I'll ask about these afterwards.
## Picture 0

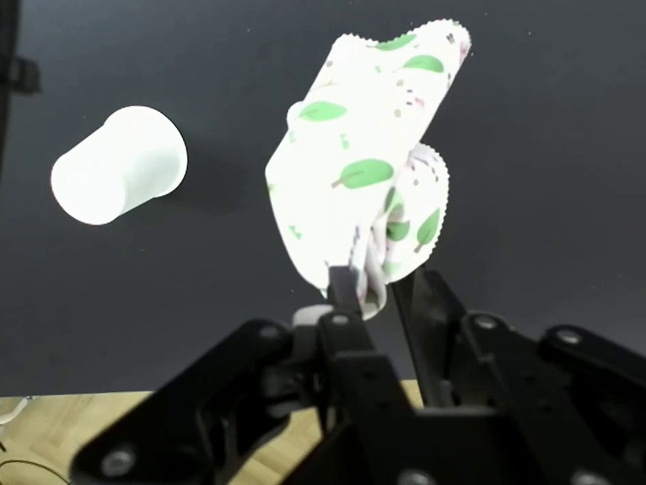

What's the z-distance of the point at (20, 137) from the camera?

Estimated at 479 millimeters.

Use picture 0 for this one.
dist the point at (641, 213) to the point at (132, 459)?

About 509 millimeters.

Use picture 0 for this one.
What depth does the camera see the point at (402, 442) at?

That's 78 millimeters.

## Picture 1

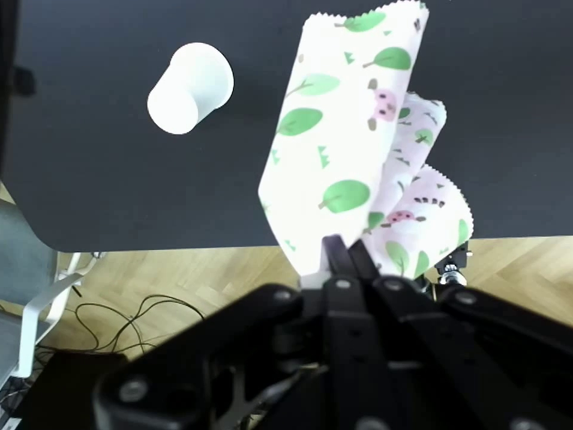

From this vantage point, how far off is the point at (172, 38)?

Maybe 563 millimeters.

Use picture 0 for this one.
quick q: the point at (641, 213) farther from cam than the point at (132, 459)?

Yep

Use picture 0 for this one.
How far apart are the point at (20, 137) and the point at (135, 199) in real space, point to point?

roughly 179 millimeters

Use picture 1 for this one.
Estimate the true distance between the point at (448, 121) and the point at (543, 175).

Just about 151 millimeters.

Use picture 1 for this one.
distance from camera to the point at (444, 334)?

Somewhere near 99 millimeters.

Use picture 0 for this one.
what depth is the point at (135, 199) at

I'd estimate 403 millimeters.

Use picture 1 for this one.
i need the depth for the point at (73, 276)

It's about 1486 millimeters away.

